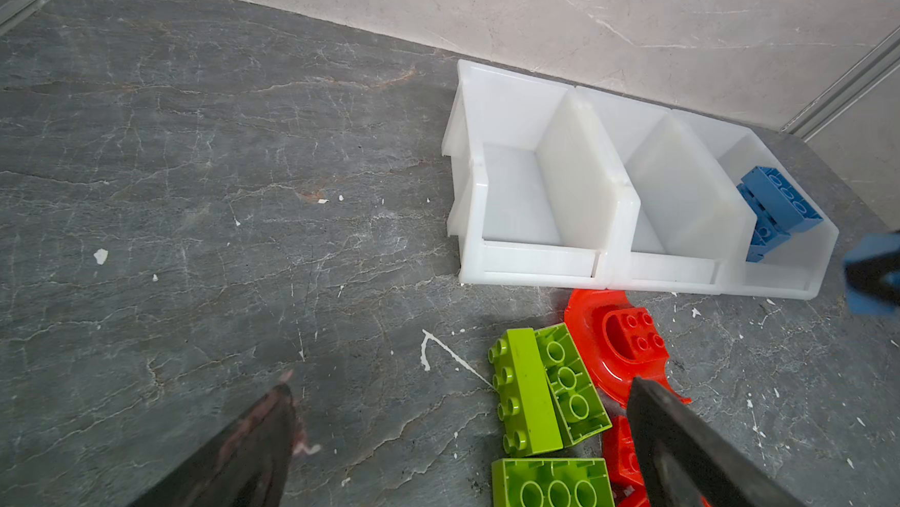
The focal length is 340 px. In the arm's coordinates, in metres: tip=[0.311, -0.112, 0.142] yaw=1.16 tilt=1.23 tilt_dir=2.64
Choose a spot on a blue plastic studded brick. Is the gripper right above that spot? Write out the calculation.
Blue plastic studded brick: at (793, 214)
Spot straight below the gripper: (401, 484)
Offset right in the image ≈ 0.320 m
Offset up in the image ≈ 0.181 m
Image right, in the arm's axes = (cos(yaw), sin(yaw)) = (cos(1.16), sin(1.16)) = (0.399, 0.917)
Image up, in the arm's axes = (-sin(yaw), cos(yaw)) = (-0.917, 0.399)
Move = offset right * image right + offset up * image up = 0.320 * (0.399, 0.917) + 0.181 * (-0.917, 0.399) = (-0.038, 0.366) m
Goal = tip + move = (0.311, -0.112) + (-0.038, 0.366) = (0.273, 0.254) m
Distance to move = sqrt((-0.038)^2 + 0.366^2) = 0.368 m
Lined up (within 0.02 m)? 0.368 >= 0.02, so no
